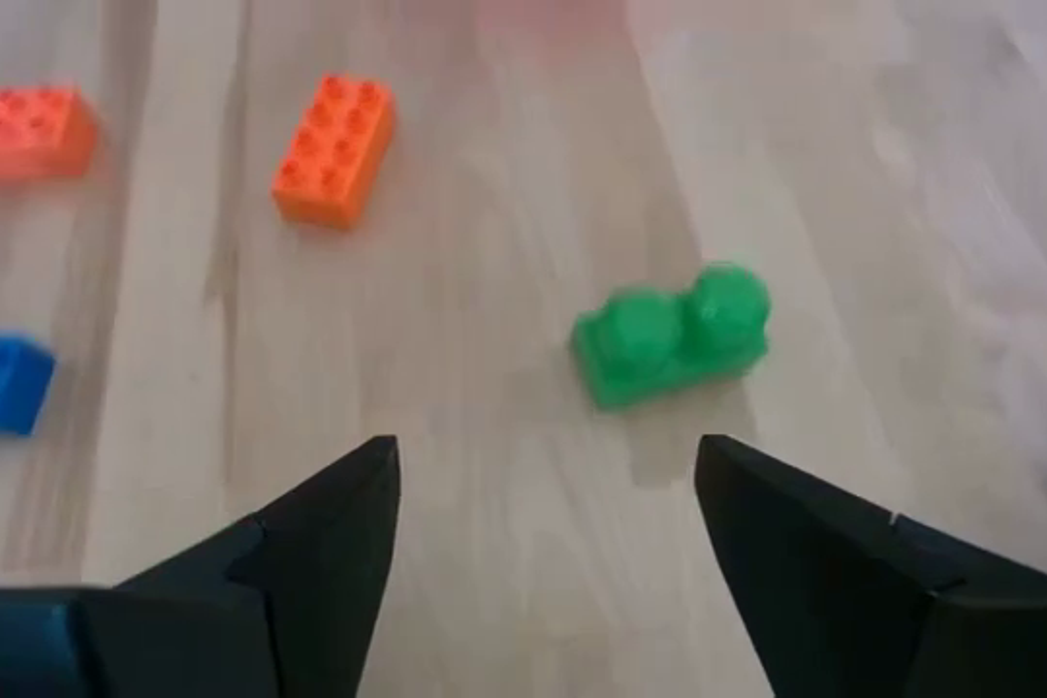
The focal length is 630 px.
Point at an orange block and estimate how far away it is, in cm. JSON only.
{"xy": [326, 171], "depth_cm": 24.3}
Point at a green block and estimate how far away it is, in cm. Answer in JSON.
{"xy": [664, 342], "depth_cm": 19.8}
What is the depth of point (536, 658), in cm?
19.3
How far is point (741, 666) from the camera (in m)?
0.192
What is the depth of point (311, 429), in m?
0.223
